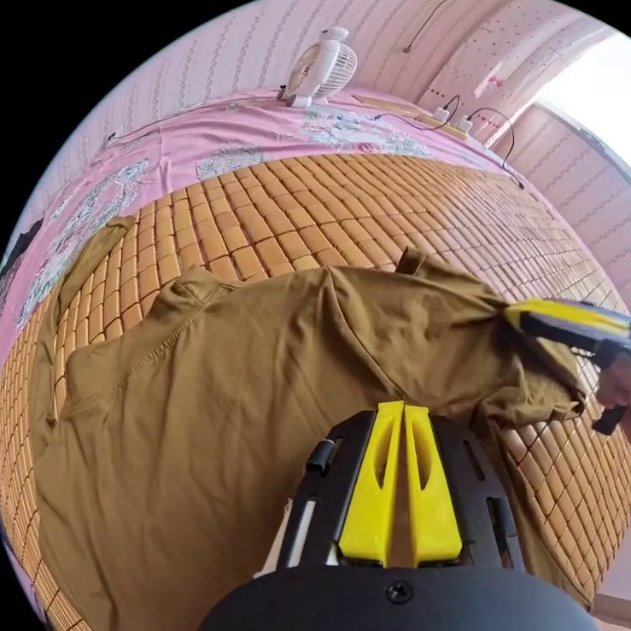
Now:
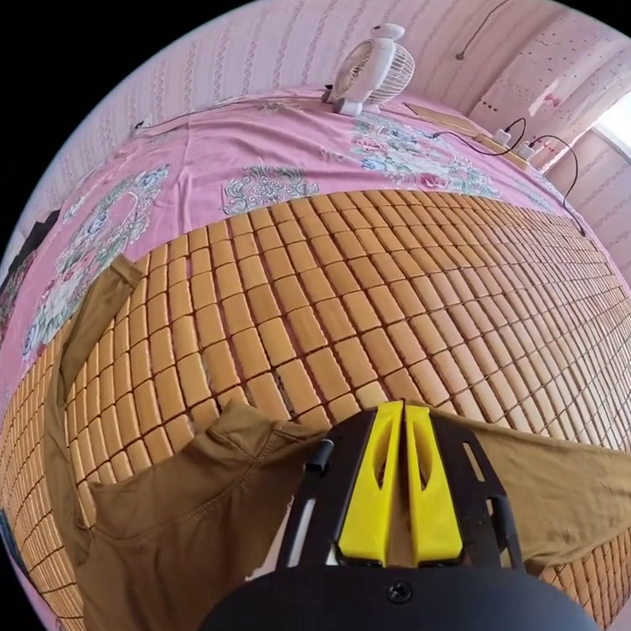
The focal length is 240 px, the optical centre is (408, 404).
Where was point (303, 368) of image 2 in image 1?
[254, 252]
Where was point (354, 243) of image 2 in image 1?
[299, 184]
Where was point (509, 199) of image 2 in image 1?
[441, 158]
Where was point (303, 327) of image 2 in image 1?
[256, 230]
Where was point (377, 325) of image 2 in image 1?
[314, 226]
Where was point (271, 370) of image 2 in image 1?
[229, 255]
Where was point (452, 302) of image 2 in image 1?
[378, 214]
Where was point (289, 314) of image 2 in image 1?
[247, 224]
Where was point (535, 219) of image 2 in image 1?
[468, 173]
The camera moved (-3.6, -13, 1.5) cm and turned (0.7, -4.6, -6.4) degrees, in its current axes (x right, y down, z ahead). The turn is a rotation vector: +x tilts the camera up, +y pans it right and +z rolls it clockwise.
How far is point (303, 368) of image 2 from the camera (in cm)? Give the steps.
In image 1: (254, 252)
Lens distortion: too large to triangulate
Depth ≈ 17.1 cm
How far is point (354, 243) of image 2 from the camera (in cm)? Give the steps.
In image 1: (299, 184)
Lens distortion: too large to triangulate
Depth ≈ 21.0 cm
